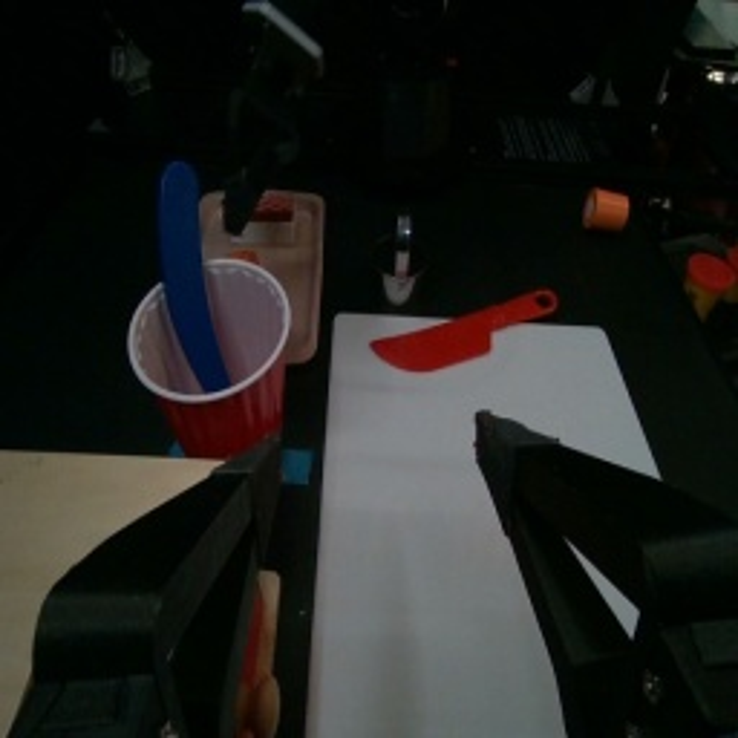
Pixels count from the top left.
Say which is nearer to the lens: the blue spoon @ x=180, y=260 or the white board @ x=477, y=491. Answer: blue spoon
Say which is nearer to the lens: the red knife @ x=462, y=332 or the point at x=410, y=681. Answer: point at x=410, y=681
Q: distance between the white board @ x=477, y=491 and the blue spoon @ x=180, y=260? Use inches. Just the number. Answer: 9.4
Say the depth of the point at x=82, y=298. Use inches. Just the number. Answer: 17.3
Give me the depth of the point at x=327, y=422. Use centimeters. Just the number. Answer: 37.3
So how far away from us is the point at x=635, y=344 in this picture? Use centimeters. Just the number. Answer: 43.7
